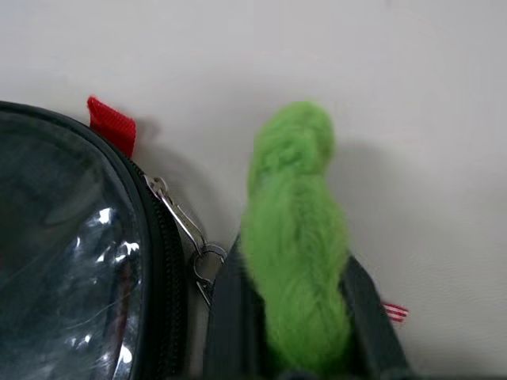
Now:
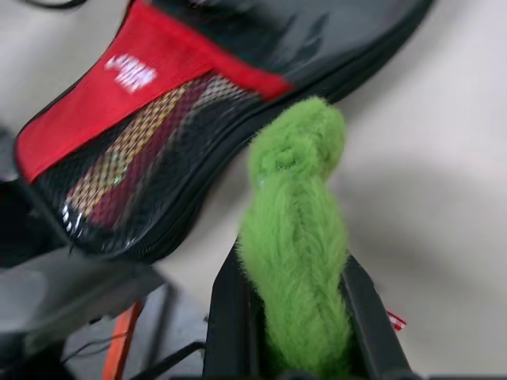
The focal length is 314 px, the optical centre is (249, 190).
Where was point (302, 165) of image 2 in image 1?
moved
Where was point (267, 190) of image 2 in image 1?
moved
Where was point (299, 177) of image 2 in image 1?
moved
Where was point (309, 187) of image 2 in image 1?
moved
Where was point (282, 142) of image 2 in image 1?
moved
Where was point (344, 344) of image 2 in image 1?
on the gripper
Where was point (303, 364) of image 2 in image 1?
on the gripper
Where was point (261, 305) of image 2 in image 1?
on the gripper
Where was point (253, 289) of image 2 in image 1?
on the gripper
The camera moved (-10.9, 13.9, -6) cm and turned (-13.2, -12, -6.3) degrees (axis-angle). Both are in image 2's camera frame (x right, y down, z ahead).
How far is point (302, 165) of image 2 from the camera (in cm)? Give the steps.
Same point in image 1: it moved, so can't triangulate
Estimated depth ~ 6.7 cm
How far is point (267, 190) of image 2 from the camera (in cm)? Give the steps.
Same point in image 1: it moved, so can't triangulate
Estimated depth ~ 6.4 cm
